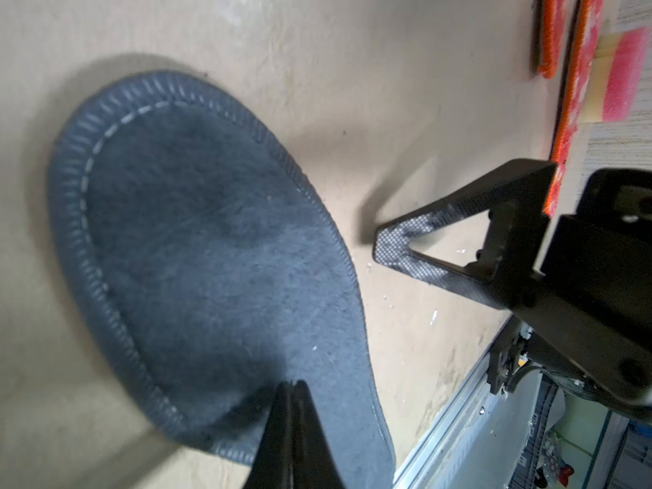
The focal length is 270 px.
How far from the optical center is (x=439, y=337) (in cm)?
22.0

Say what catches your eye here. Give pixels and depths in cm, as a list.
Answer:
- dark grey insole (203, 254): 7.3 cm

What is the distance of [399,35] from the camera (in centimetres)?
11.6

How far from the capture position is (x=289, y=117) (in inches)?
3.42

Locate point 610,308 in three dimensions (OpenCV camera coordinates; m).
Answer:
(0.115, 0.024, 0.127)

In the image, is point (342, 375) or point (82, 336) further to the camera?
point (342, 375)

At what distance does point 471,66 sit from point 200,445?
8.49 inches

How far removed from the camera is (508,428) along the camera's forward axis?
527 mm

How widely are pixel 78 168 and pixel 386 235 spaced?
0.11m

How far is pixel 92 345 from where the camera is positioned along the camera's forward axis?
0.06 m

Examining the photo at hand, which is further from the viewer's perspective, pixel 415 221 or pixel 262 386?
pixel 415 221

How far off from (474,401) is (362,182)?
1.032ft

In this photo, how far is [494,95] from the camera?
197 mm

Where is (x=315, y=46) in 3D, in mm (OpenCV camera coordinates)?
(-4, -61, 88)

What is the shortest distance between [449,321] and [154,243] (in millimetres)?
222

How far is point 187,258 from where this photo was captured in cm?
7.0

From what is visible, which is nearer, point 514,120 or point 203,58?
point 203,58

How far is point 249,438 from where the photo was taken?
10.1 cm
